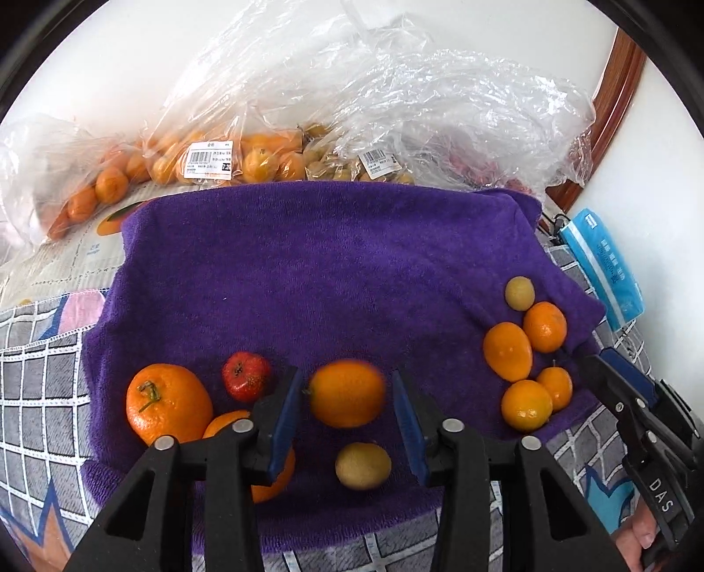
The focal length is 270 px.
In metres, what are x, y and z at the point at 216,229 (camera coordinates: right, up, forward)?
(-0.089, 0.052, 0.164)

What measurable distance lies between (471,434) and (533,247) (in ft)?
0.70

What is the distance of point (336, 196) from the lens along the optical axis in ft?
0.61

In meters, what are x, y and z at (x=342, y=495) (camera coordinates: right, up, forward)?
(-0.003, -0.091, 0.107)

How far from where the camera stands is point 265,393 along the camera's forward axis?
0.12 m

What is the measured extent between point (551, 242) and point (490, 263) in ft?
0.47

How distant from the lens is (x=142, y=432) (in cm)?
7.9

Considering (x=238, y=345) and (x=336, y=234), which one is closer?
(x=238, y=345)

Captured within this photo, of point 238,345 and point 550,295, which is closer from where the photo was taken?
point 238,345

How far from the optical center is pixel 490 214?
0.23 m

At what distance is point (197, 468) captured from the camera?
0.197ft

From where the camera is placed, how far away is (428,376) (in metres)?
0.15

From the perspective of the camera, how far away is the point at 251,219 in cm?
17.2

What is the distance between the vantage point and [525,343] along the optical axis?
0.15m

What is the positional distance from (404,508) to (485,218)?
0.24 meters

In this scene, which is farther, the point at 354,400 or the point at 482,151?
the point at 482,151

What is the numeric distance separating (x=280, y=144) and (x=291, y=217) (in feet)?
0.30
